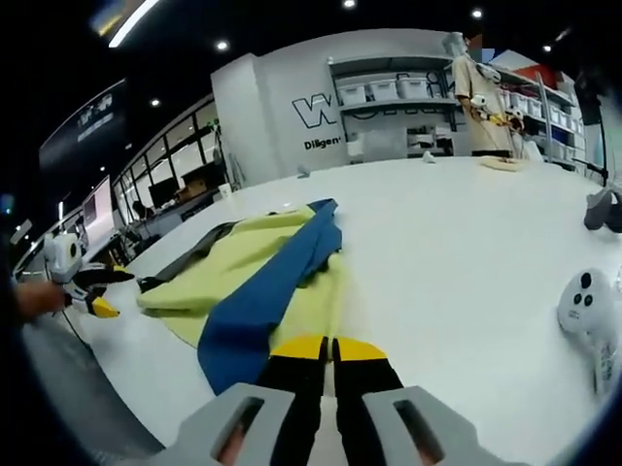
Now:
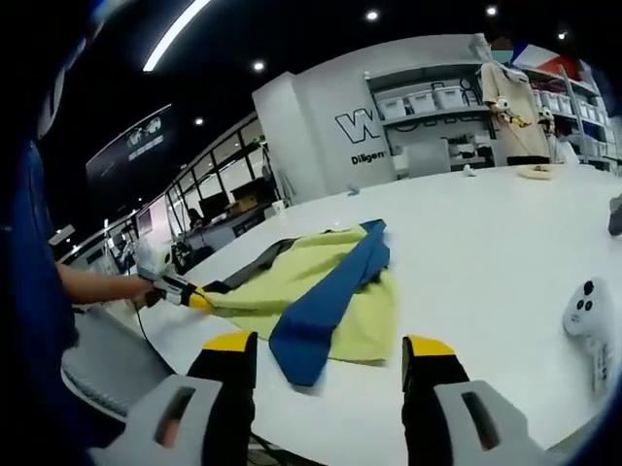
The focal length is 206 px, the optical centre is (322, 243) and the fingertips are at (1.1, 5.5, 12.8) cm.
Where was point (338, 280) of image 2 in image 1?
[278, 269]
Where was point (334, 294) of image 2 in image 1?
[273, 286]
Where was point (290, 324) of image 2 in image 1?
[218, 327]
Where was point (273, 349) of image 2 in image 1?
[200, 358]
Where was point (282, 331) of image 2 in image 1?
[210, 336]
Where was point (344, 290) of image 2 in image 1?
[286, 281]
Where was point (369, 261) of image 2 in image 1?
[317, 246]
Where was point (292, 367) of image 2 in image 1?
[220, 380]
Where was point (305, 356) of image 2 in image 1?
[236, 365]
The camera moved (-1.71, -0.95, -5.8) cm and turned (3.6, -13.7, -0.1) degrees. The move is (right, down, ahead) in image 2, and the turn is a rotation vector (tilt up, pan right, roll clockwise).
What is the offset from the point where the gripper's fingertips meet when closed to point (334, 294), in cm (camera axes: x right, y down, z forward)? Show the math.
In image 1: (273, 286)
Lens distortion: too large to triangulate
Estimated depth ≈ 27.3 cm
Right of the camera ≈ 1.7 cm
Down from the camera ≈ 6.9 cm
Offset = (right, down, depth) - fingertips = (1.7, 6.9, 27.3) - (1.1, 5.5, 12.8) = (0.6, 1.4, 14.5) cm
Is that point where the fingertips would close? no
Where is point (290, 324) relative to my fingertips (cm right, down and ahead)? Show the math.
In image 1: (218, 327)
Lens distortion: too large to triangulate
Estimated depth ≈ 23.4 cm
Right of the camera ≈ -4.0 cm
Down from the camera ≈ 9.9 cm
Offset = (right, down, depth) - fingertips = (-4.0, 9.9, 23.4) - (1.1, 5.5, 12.8) = (-5.1, 4.4, 10.6) cm
Is that point where the fingertips would close? no
